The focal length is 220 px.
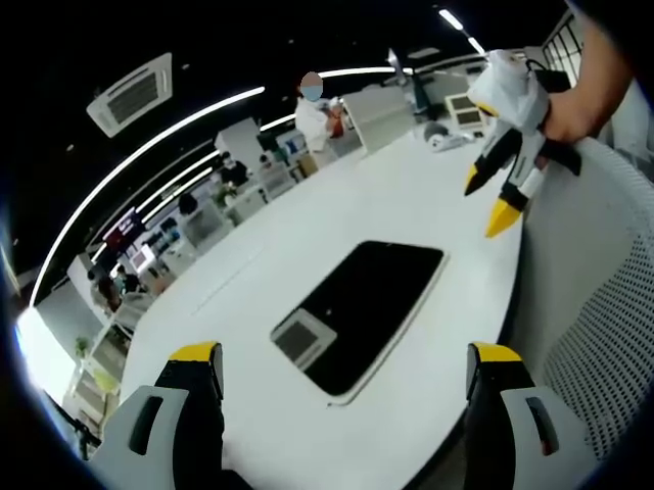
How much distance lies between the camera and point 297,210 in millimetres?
772

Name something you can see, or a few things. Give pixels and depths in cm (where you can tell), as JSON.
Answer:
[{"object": "round white table", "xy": [307, 235], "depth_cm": 54.2}, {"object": "grey mesh chair", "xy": [603, 337]}, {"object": "mirror", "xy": [370, 304]}]

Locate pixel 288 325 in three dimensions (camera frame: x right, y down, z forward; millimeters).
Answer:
(-73, 107, 289)

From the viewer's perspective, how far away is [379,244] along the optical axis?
1.165 ft

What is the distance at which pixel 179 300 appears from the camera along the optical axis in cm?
61.9

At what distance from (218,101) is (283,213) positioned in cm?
410.5

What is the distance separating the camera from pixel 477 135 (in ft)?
2.179

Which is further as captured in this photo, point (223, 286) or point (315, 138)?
point (315, 138)

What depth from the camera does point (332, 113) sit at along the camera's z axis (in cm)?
141.0

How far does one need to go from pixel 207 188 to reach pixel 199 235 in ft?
15.030

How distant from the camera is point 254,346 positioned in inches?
11.20

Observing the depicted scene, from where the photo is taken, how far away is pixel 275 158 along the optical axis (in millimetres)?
3687

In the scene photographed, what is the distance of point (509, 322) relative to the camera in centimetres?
15.9

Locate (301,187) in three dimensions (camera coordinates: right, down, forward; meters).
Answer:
(-0.209, -0.340, 1.142)

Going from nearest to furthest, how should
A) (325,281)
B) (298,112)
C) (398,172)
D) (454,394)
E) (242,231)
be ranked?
(454,394)
(325,281)
(398,172)
(242,231)
(298,112)

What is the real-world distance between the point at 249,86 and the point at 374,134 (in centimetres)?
395.5

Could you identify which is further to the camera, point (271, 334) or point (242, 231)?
point (242, 231)

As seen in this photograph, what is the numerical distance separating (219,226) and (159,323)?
1506 mm
